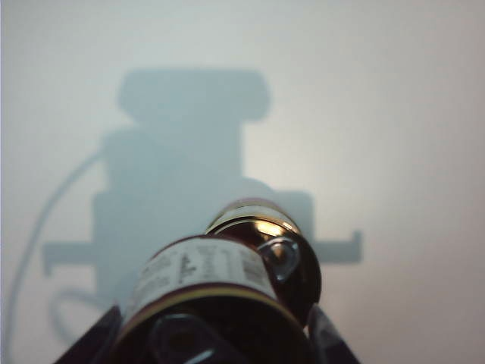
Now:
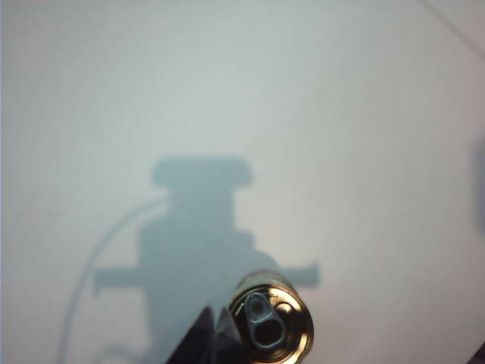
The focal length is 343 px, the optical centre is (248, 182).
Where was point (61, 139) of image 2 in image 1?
out of view
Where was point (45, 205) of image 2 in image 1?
out of view
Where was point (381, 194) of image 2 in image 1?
[438, 86]
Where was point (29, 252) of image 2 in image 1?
out of view
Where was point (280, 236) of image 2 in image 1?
[278, 153]
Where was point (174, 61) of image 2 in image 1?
out of view
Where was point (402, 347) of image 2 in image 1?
[448, 306]
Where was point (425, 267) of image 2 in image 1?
out of view
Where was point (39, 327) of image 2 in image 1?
out of view
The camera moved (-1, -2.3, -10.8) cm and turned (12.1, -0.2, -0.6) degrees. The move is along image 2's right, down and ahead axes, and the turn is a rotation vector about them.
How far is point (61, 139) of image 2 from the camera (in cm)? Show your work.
Same point in image 1: out of view, so can't triangulate
Estimated depth ≈ 32.1 cm
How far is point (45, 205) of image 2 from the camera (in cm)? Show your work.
Same point in image 1: out of view, so can't triangulate
Estimated depth ≈ 31.4 cm
